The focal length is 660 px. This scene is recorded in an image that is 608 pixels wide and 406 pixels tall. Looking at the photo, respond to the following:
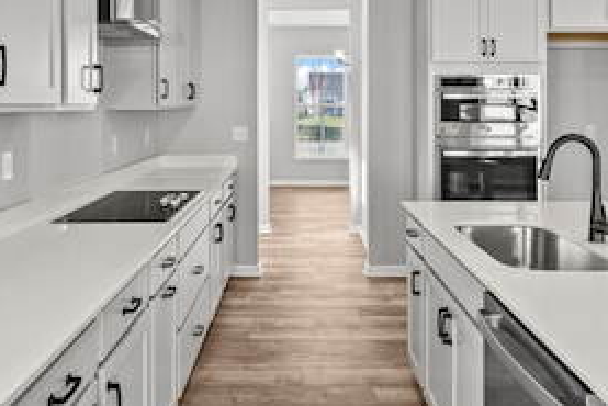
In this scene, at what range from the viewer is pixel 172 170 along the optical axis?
4.68 metres

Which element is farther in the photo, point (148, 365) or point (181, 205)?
point (181, 205)

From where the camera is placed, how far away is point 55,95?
210 centimetres

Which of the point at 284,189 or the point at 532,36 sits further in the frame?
the point at 284,189

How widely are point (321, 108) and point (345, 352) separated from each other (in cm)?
722

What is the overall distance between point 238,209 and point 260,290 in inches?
28.2

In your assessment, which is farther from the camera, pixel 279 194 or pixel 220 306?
pixel 279 194

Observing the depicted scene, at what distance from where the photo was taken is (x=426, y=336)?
2880mm

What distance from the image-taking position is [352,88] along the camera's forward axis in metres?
7.88

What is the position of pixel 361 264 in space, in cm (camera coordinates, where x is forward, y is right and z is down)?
(577, 48, 50)

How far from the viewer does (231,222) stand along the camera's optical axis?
5050mm

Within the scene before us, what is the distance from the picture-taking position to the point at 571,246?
2348 millimetres

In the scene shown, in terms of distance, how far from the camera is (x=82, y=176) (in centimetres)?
346

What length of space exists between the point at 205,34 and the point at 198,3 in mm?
244

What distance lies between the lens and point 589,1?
4.48m

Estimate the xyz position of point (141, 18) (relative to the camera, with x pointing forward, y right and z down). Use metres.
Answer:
(3.16, -0.80, -0.91)

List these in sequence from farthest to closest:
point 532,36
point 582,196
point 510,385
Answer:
1. point 582,196
2. point 532,36
3. point 510,385

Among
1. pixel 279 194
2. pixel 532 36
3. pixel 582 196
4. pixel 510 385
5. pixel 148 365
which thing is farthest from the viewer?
pixel 279 194

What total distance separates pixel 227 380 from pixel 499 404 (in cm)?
183

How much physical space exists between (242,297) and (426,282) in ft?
7.26

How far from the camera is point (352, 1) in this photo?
22.0ft

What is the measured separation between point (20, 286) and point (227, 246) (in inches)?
123

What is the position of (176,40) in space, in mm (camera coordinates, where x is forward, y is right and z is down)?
(4268, -847, -1083)
